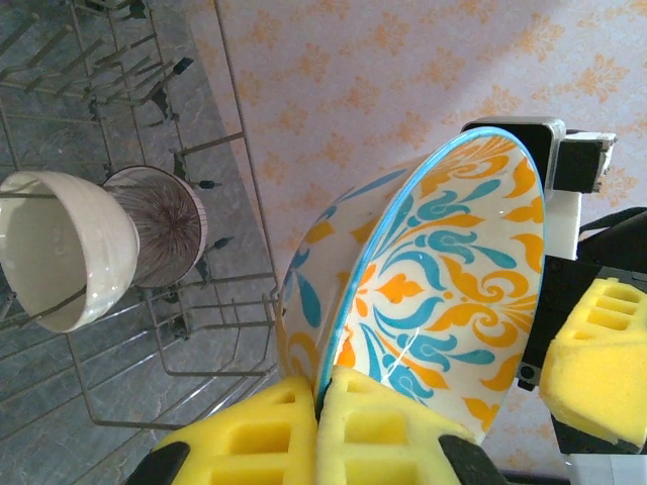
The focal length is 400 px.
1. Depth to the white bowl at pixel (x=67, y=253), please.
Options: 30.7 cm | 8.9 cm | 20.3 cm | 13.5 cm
30.7 cm
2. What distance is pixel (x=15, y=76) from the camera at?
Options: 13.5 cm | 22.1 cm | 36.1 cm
36.1 cm
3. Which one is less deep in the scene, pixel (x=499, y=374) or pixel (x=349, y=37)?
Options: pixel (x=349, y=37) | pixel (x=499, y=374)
pixel (x=499, y=374)
